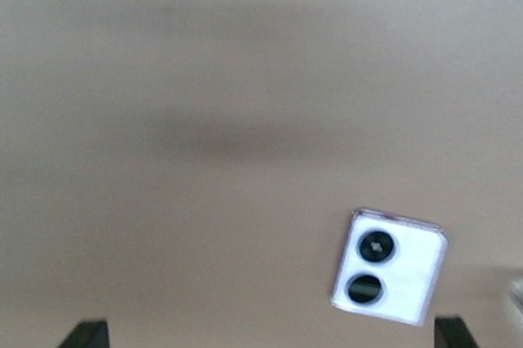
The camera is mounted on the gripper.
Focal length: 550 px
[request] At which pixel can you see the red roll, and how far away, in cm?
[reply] I can't answer that: there isn't a red roll in the photo.
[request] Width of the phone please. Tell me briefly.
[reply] 8.4 cm or so.
